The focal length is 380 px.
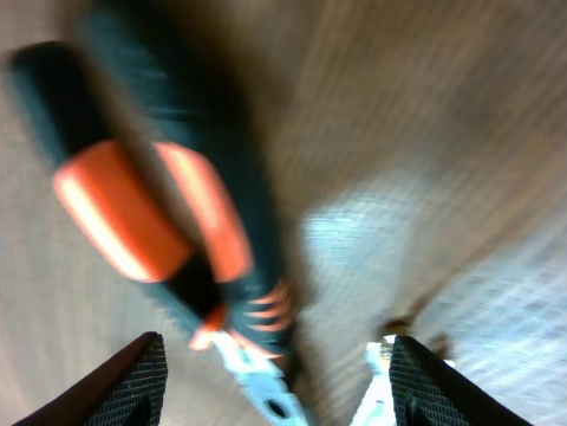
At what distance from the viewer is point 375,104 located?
0.072 meters

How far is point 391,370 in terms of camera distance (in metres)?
0.095

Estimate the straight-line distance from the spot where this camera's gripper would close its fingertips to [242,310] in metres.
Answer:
0.013

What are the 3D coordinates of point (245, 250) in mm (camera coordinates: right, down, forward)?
(-9, 8, 88)

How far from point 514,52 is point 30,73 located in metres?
0.096

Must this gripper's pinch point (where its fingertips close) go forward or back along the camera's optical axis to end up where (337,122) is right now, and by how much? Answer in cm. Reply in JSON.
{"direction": "back", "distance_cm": 1.8}

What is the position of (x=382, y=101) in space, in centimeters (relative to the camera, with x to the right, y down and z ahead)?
(1.8, -2.1, 7.1)

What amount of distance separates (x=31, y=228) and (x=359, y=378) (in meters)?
0.134

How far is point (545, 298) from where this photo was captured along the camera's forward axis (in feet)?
0.265

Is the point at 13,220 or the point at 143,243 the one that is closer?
the point at 143,243

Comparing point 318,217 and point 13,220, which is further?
point 13,220

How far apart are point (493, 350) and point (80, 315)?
0.167m

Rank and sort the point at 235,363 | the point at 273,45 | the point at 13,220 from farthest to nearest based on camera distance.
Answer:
1. the point at 13,220
2. the point at 235,363
3. the point at 273,45

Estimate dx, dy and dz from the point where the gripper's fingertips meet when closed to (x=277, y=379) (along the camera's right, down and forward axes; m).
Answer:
(0.000, 0.015, 0.019)

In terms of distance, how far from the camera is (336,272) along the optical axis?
9.9cm

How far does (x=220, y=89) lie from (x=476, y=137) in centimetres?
5.0

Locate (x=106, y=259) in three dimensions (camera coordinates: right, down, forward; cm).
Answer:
(-6.5, 1.7, 13.9)

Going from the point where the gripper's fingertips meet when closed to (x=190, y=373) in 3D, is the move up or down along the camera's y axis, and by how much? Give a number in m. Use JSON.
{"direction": "down", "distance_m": 0.034}

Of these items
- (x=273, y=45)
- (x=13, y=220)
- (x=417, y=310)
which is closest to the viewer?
(x=273, y=45)

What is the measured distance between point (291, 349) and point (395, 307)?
0.039 meters

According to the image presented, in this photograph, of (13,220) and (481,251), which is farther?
(13,220)

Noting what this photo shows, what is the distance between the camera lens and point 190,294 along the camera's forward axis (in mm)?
109

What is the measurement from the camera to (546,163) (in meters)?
0.066

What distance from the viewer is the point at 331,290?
0.103 metres

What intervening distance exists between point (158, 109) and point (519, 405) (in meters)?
0.114

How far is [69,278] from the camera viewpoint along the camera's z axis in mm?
160

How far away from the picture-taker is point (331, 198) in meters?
0.087
